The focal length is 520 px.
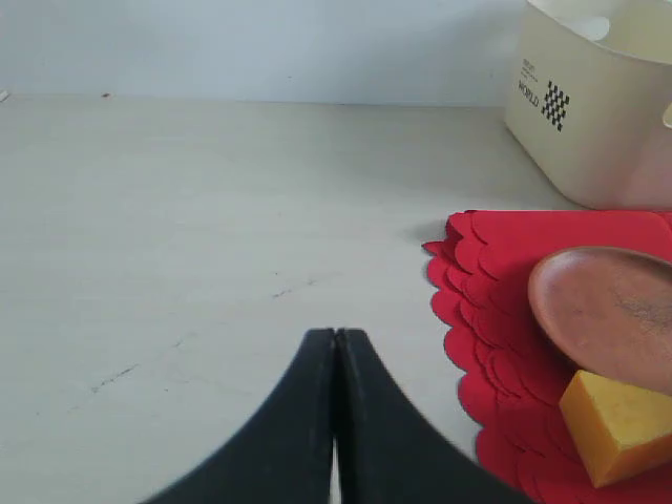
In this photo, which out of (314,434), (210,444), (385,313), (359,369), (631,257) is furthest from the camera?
(631,257)

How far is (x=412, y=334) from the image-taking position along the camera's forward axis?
1.148 ft

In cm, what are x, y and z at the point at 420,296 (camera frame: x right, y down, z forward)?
(6.4, 5.0, 38.0)

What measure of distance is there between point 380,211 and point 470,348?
6.60 inches

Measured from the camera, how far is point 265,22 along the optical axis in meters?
0.625

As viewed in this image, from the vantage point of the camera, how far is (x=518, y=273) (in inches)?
15.62

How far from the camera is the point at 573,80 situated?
1.481ft

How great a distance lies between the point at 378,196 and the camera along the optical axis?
48.9cm

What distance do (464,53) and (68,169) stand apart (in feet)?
1.541

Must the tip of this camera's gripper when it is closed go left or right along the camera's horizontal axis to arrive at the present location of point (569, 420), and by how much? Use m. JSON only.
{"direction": "right", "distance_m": 0.127}

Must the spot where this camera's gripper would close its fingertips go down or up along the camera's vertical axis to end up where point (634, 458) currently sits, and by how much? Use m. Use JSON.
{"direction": "down", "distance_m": 0.078}

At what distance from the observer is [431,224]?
1.491 ft

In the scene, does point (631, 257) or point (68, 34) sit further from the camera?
point (68, 34)

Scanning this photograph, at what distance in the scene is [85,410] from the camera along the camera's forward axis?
0.976ft

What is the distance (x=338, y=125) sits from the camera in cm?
62.5

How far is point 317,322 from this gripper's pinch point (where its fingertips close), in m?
0.235

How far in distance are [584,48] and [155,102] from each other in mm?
493

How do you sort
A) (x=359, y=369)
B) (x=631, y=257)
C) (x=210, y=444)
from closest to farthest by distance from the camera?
(x=359, y=369) → (x=210, y=444) → (x=631, y=257)

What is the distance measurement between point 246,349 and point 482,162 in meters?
0.342

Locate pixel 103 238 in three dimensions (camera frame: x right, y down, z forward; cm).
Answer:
(-18.9, 0.8, 42.7)

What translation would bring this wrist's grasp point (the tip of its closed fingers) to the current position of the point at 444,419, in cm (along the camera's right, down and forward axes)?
(6.1, 7.7, 17.6)

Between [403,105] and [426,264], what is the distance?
0.329 metres

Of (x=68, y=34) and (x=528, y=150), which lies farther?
(x=68, y=34)

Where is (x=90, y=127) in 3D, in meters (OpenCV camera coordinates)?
(-0.279, -0.116, 0.597)

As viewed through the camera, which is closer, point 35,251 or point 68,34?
point 35,251

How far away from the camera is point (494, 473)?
26.4 cm

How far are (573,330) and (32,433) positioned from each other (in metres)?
0.334
